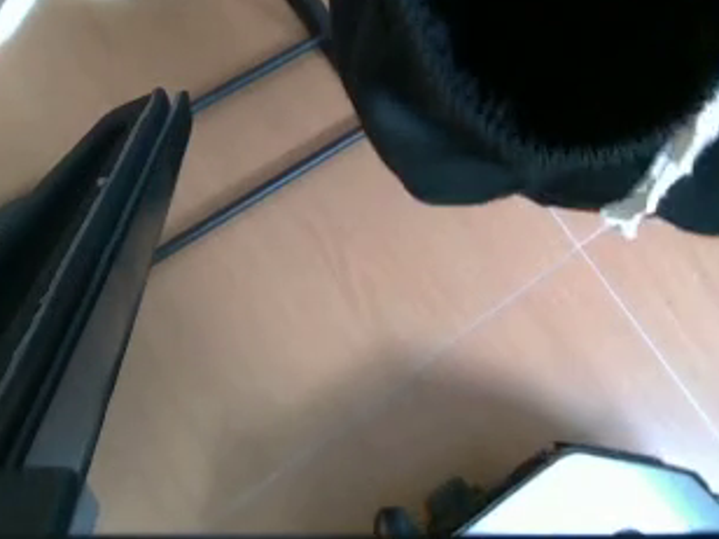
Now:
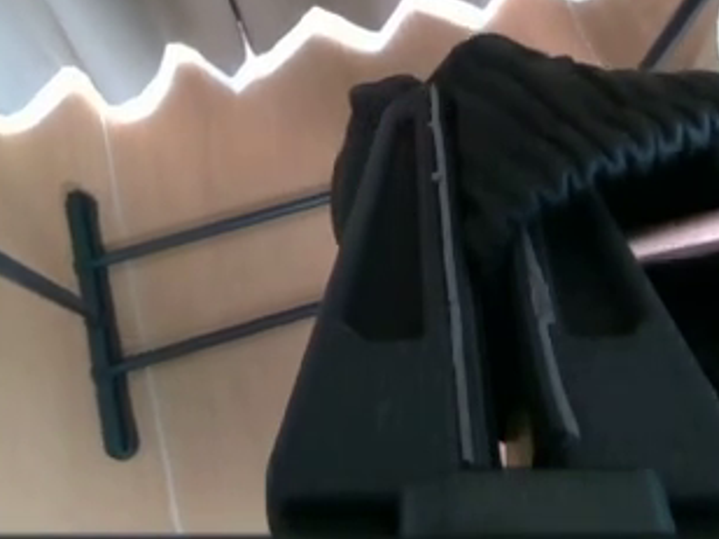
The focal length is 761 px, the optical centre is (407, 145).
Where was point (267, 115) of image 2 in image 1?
[14, 84]
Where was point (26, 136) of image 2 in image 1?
out of view
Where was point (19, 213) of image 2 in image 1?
out of view
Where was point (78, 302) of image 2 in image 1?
out of view
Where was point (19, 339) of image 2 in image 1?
out of view
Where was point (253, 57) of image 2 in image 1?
out of view
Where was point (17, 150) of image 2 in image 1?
out of view
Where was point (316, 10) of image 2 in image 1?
out of view
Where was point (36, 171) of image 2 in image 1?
out of view
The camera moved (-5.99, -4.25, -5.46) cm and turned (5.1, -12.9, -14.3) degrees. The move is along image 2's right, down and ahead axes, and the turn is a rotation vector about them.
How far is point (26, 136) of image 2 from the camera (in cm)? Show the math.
Match in image 1: out of view, so can't triangulate
Depth ≈ 130.0 cm
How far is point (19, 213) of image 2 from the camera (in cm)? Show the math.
Match in image 1: out of view, so can't triangulate
Depth ≈ 123.7 cm
